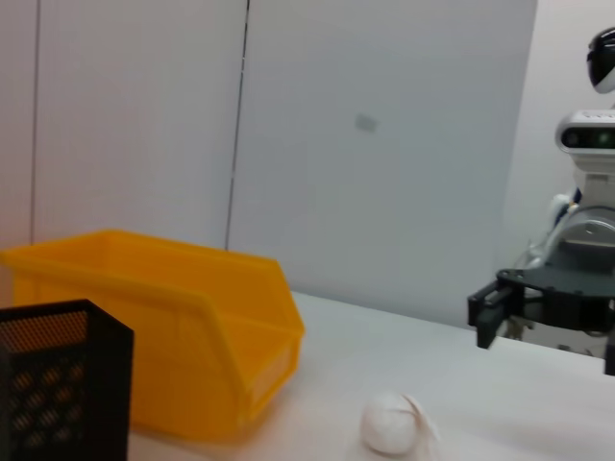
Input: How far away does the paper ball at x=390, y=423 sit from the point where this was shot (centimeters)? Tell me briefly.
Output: Its depth is about 51 cm.
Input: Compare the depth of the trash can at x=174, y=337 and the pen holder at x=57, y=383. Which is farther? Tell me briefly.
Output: The more distant is the trash can.
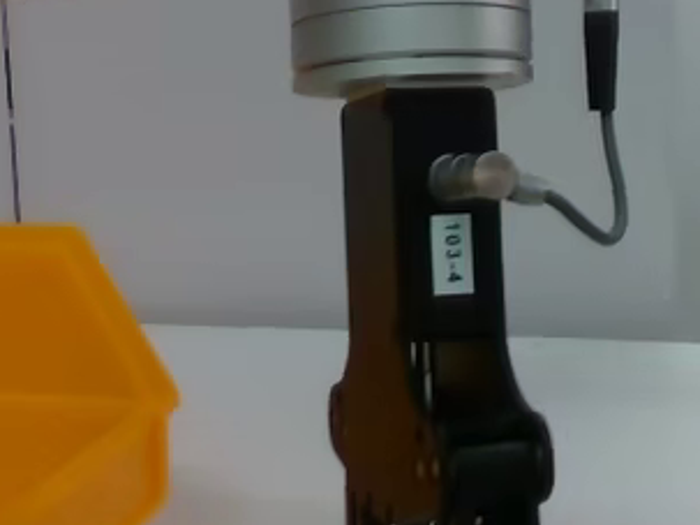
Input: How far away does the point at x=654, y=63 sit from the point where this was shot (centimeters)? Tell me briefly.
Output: Its depth is about 76 cm.
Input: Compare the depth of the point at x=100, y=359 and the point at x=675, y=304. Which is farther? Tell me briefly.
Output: The more distant is the point at x=675, y=304.
